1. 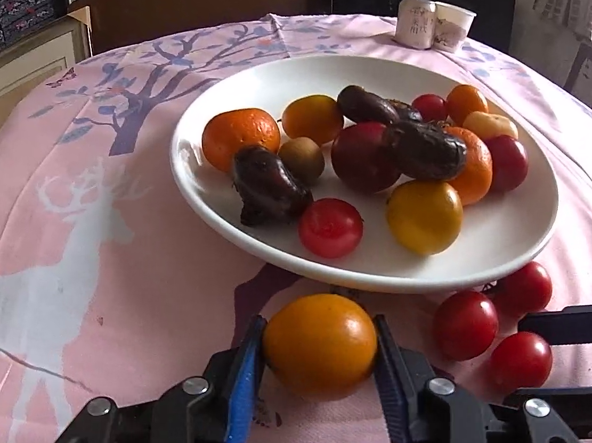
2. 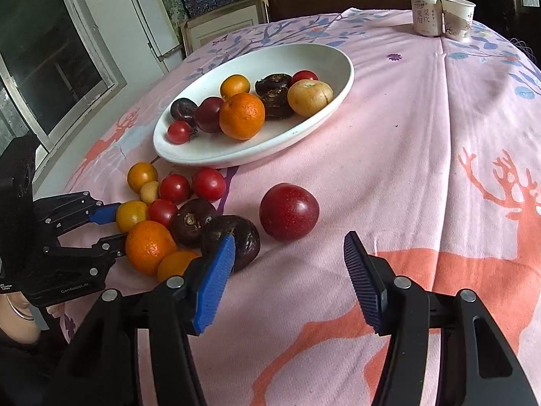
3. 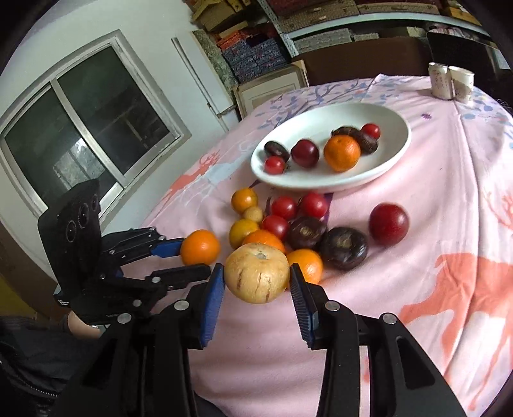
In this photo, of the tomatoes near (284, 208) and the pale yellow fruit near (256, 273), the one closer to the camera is the pale yellow fruit.
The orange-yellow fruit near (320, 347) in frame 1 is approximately 37 millimeters in width.
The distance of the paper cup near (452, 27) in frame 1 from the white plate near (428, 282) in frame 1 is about 522 millimeters.
